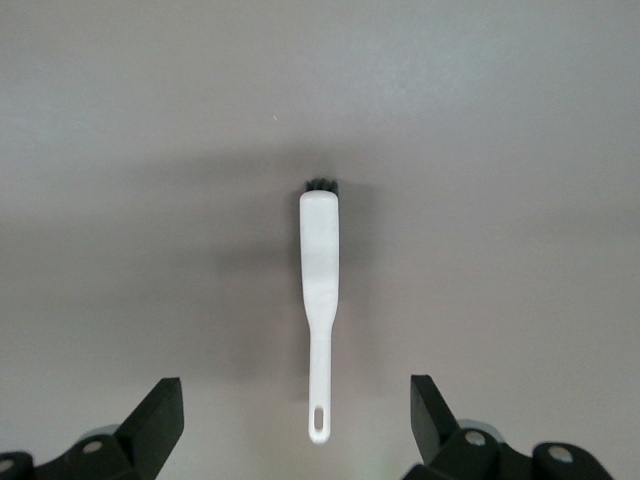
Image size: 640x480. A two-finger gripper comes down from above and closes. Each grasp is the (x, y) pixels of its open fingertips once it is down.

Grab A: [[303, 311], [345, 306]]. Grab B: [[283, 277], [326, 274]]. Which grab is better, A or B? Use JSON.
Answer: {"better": "A", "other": "finger_hits_object"}

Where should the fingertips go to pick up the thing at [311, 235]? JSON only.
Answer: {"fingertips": [[298, 305], [346, 306]]}

